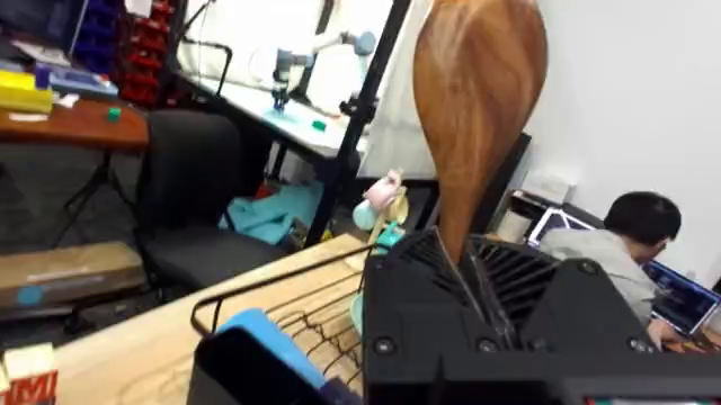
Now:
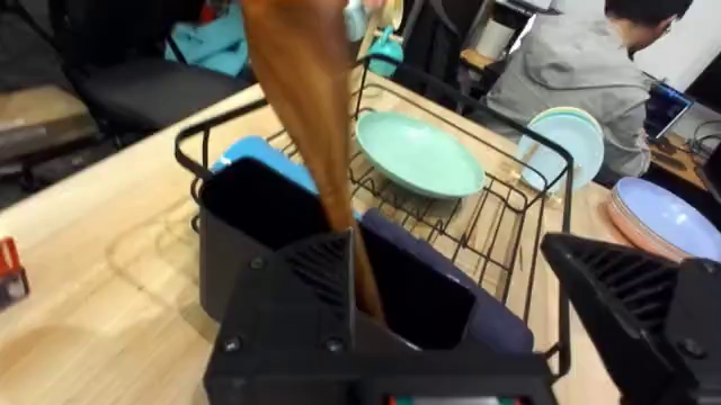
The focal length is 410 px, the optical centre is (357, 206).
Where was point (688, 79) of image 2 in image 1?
[715, 276]
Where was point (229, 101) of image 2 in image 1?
[252, 273]
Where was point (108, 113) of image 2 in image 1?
[159, 268]
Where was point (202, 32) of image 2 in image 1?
[255, 206]
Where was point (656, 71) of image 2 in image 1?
[676, 266]
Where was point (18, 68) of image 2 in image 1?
[99, 224]
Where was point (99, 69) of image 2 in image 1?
[162, 232]
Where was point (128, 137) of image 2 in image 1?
[169, 293]
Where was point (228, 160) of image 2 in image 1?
[228, 325]
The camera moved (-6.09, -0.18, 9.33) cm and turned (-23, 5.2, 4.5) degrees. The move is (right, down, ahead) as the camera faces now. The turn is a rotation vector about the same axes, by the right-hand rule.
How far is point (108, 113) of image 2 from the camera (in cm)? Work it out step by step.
In image 1: (159, 268)
Lens distortion: small
With the camera's turn undone = (159, 268) rotated by (23, -5.2, -4.5) degrees = (107, 118)
Disparity in y = 118 - 113 = 5 px, too small to triangulate
Depth by eye: about 115.9 cm
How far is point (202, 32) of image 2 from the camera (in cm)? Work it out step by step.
In image 1: (255, 206)
Lens distortion: small
With the camera's turn undone = (255, 206) rotated by (23, -5.2, -4.5) degrees = (197, 40)
Disparity in y = 40 - 32 = 8 px, too small to triangulate
Depth by eye: about 186.6 cm
